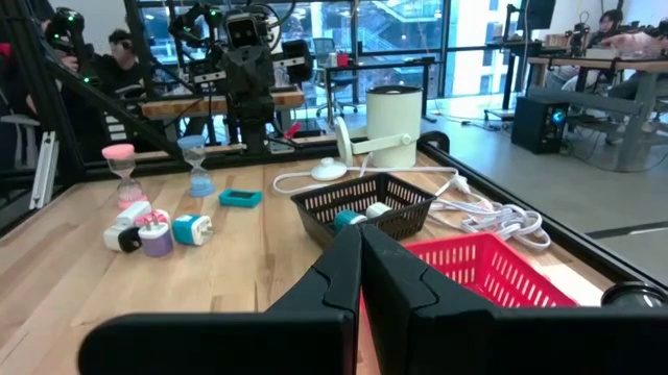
> Which of pixel <353, 89> and pixel <84, 159> is at the front, depth-wise?
Going with pixel <84, 159>.
> Give me the range from the camera to pixel <349, 31>.
Close to 446.8 cm.
> Give me the depth of pixel <392, 224>.
About 40.8 cm from the camera.
> How do pixel <46, 166> and pixel <357, 194> compare, which is closer to the camera?
Pixel <357, 194> is closer.
> What's the distance from my viewpoint to pixel <151, 236>?
41.3 cm or so.
> I'd like to know the distance between pixel <151, 236> and pixel <357, 194>.
Approximately 27.2 cm.
